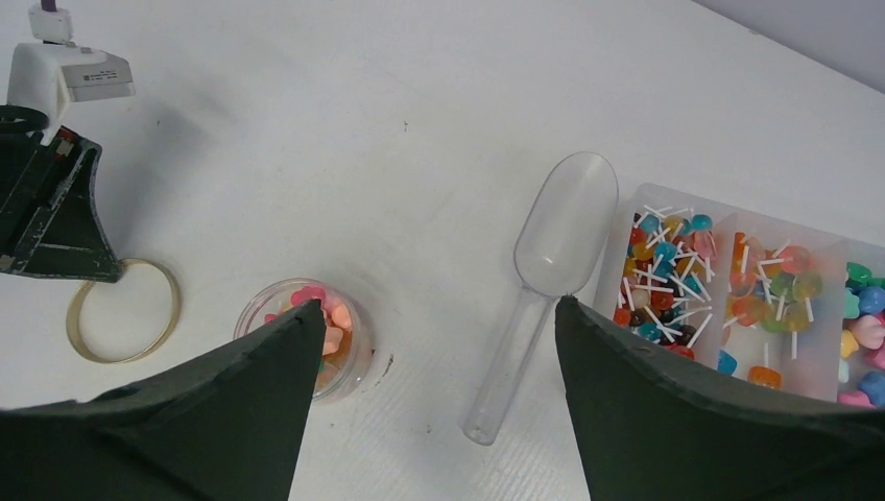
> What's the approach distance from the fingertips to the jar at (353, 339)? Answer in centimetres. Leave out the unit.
7
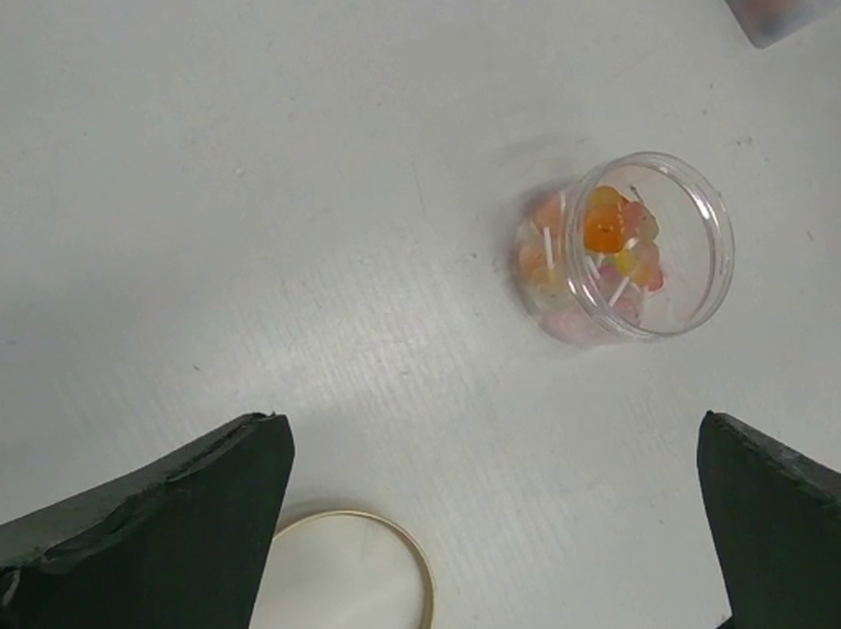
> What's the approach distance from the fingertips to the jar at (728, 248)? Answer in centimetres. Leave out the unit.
16
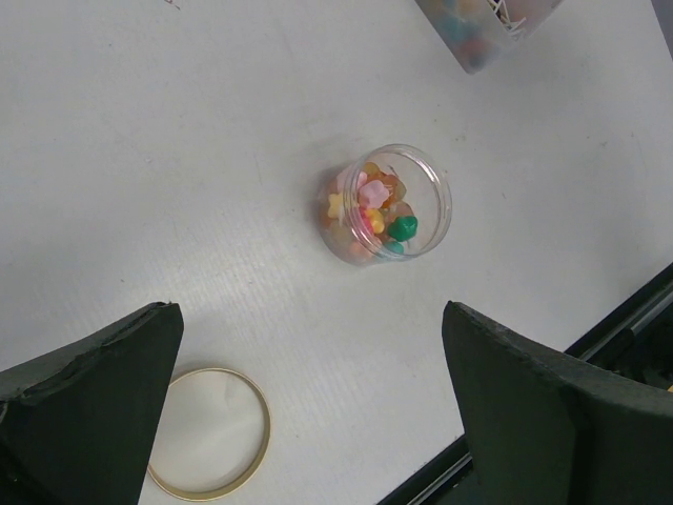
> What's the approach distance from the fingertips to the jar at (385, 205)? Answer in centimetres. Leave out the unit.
16
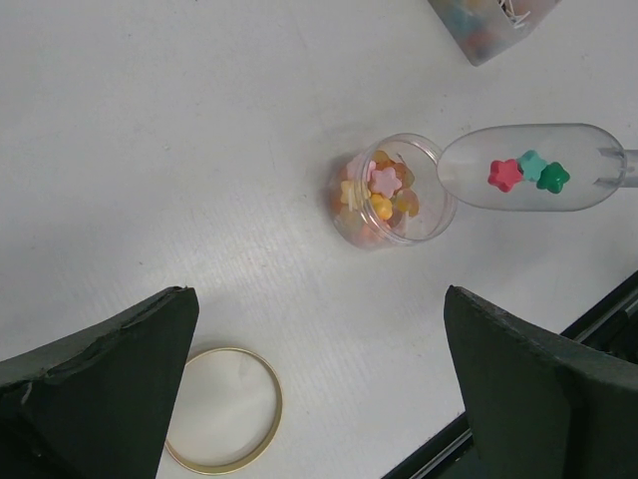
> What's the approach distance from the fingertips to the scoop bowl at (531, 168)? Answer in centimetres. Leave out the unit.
13
